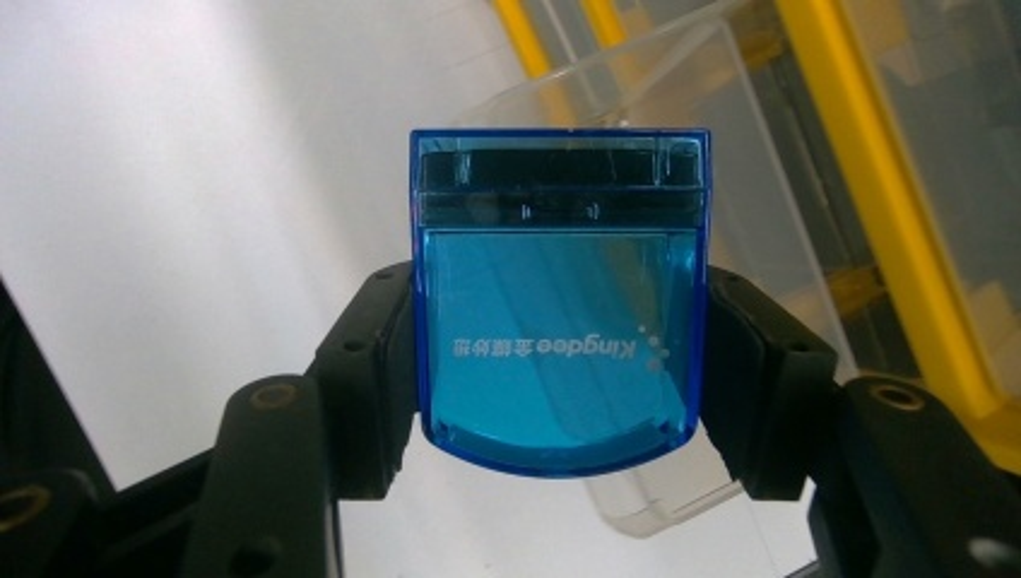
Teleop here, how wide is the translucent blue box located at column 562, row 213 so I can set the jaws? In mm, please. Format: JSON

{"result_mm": 48}

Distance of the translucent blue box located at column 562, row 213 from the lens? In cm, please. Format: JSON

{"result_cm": 8.5}

